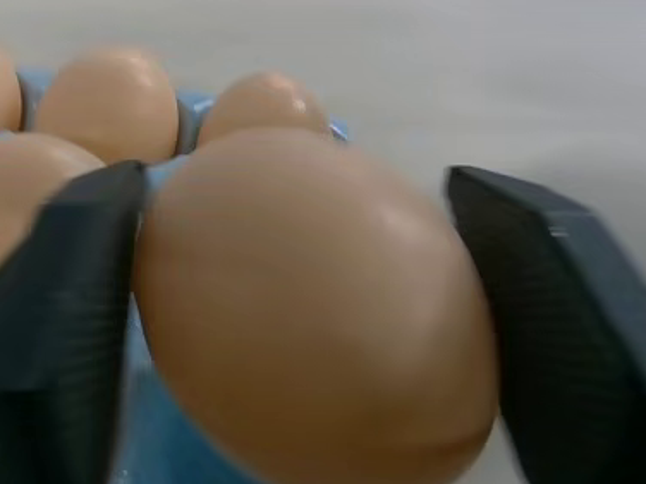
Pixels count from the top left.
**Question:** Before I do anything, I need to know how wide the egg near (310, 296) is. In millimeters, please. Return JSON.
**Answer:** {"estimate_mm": 50}

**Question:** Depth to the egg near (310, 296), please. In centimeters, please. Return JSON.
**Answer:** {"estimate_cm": 7.5}

